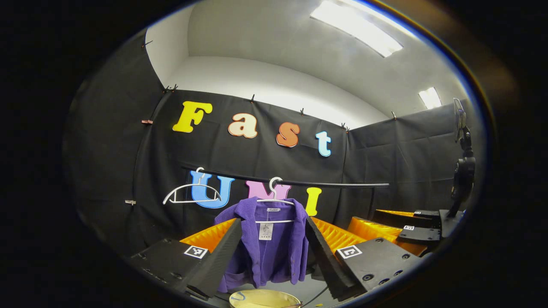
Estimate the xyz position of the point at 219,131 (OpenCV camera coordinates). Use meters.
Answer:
(-0.417, -0.219, 1.000)

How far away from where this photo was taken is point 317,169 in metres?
1.102

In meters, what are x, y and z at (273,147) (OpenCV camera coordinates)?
(0.009, -0.075, 1.082)

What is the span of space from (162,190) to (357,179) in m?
1.484

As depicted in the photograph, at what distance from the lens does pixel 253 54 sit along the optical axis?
1786 millimetres

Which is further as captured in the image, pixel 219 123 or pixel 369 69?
pixel 369 69

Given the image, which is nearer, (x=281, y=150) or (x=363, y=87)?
(x=281, y=150)

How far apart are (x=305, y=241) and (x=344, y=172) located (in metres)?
0.741

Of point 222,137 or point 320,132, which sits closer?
point 222,137

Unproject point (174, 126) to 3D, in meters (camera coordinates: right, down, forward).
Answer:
(-0.814, -0.271, 0.894)

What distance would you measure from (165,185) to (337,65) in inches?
114.34

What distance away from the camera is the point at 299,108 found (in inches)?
51.83

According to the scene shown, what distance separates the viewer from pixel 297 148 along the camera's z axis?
44.37 inches

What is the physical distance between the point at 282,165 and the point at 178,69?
8.420ft

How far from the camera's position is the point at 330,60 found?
62.50 inches

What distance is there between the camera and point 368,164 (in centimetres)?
87.2

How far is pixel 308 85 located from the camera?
1.928 m

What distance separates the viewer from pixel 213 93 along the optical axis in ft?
3.594

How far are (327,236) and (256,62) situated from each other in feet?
8.857

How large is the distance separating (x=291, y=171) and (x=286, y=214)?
0.590m

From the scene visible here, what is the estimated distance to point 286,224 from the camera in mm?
480

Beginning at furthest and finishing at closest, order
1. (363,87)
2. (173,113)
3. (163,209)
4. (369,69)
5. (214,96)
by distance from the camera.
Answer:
(363,87) → (369,69) → (214,96) → (173,113) → (163,209)

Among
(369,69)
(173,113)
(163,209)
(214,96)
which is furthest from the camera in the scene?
(369,69)
